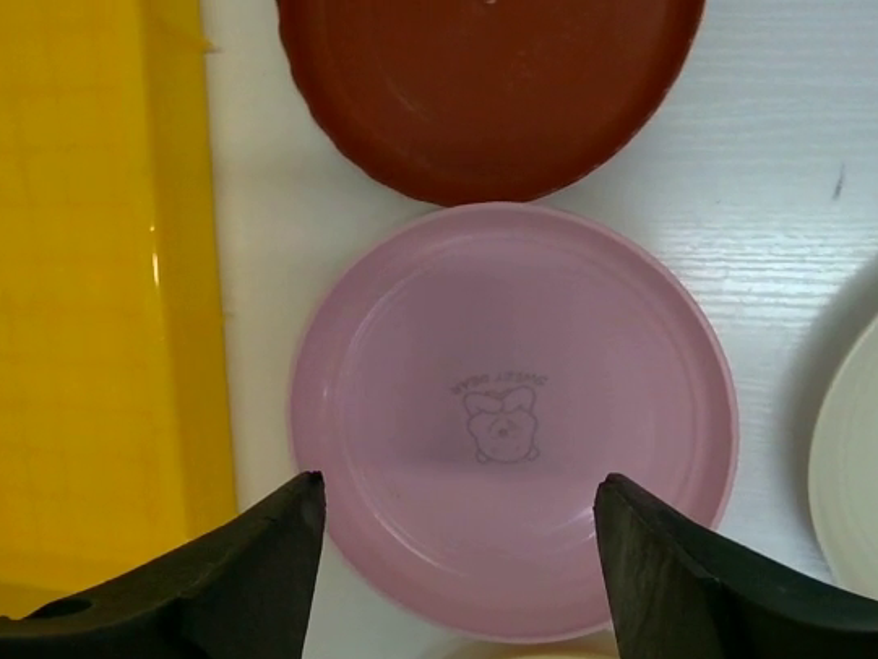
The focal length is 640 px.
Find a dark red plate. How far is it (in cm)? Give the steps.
Pixel: (464, 98)
Edge pixels: (305, 99), (662, 99)
Span in pixels = 662 - 305 = 357 px
Real span ≈ 14.7 cm
Depth = focal length · real span / span in pixels = 640 · 14.7 / 357 = 26.4 cm
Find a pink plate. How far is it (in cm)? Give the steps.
Pixel: (508, 357)
Edge pixels: (352, 564), (668, 271)
Span in pixels = √((668 - 352)² + (564 - 271)²) = 431 px
Real span ≈ 20.4 cm
Depth = focal length · real span / span in pixels = 640 · 20.4 / 431 = 30.3 cm
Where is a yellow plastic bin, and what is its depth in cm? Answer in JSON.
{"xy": [86, 447], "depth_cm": 35.2}
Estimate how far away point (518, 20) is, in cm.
25.9
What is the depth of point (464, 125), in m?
0.271
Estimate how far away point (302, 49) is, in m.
0.268
